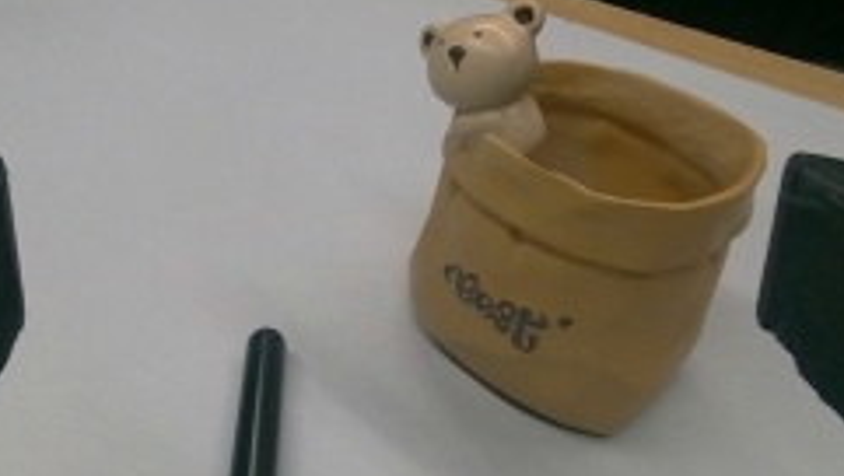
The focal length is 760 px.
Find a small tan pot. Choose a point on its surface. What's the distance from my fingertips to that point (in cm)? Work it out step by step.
Where the fingertips would meet: pixel (377, 173), depth ≈ 11.2 cm
Small tan pot: pixel (572, 243), depth ≈ 17.7 cm
Ahead = object depth − fingertip depth = 17.7 − 11.2 = 6.5 cm
Right of the fingertips ≈ 5.0 cm
Down from the fingertips ≈ 2.0 cm
Distance = √(ahead² + right² + down²) = √(6.5² + 5.0² + 2.0²) = 8.4 cm
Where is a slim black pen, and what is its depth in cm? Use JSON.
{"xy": [253, 453], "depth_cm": 18.9}
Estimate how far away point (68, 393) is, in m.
0.215
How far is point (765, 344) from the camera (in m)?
0.236
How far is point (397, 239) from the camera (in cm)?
27.8
